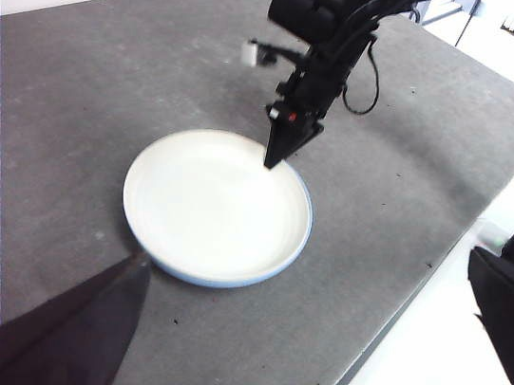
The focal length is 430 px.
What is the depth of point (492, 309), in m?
0.107
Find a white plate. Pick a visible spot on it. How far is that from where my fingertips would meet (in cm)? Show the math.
Where the fingertips would meet: at (314, 261), depth ≈ 12.3 cm
White plate: at (222, 221), depth ≈ 51.5 cm
Forward = object depth − fingertip depth = 51.5 − 12.3 = 39.2 cm
Right of the fingertips ≈ -10.7 cm
Down from the fingertips ≈ 4.6 cm
Straight-line distance = √(forward² + right² + down²) = √(39.2² + (-10.7)² + 4.6²) = 40.9 cm
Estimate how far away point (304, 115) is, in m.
0.511
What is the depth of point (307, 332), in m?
0.465
